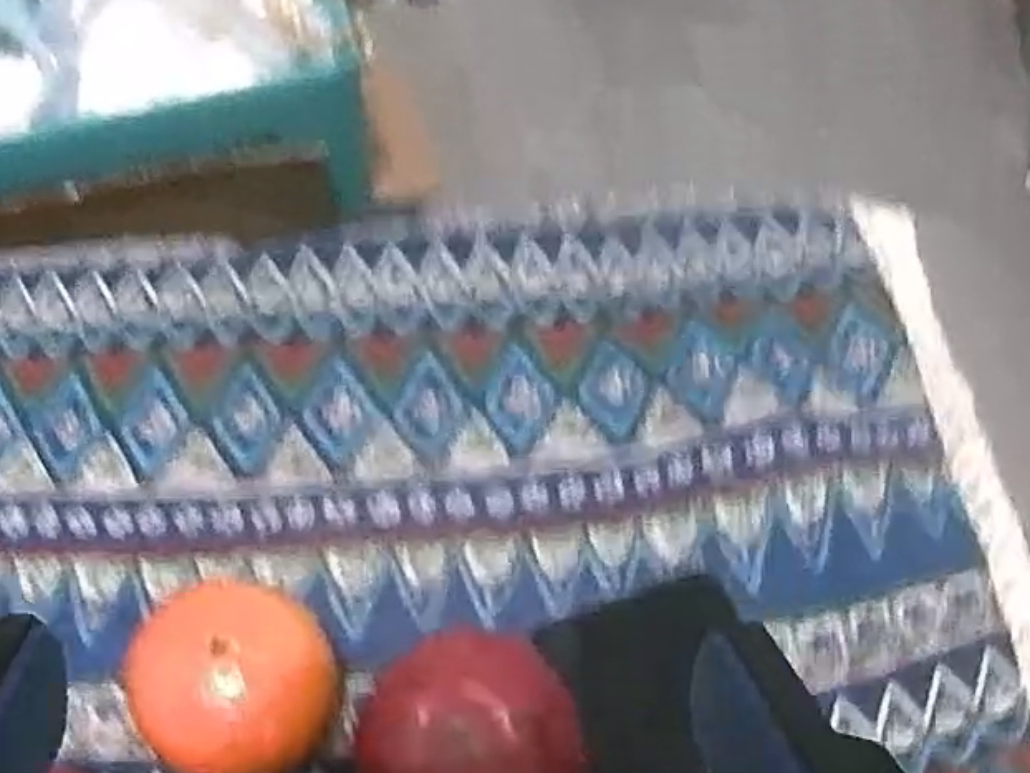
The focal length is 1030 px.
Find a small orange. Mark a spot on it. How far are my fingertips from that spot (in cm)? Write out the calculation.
Where the fingertips would meet: pixel (383, 658), depth ≈ 12.9 cm
Small orange: pixel (231, 667), depth ≈ 28.9 cm
Forward = object depth − fingertip depth = 28.9 − 12.9 = 16.0 cm
Right of the fingertips ≈ -4.3 cm
Down from the fingertips ≈ 4.9 cm
Straight-line distance = √(forward² + right² + down²) = √(16.0² + (-4.3)² + 4.9²) = 17.3 cm
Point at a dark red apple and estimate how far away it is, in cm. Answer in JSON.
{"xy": [469, 750], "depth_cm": 26.5}
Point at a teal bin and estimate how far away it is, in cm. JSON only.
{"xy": [303, 115], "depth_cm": 56.8}
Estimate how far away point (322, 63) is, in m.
0.556
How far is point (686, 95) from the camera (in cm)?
111.0
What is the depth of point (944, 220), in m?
0.981
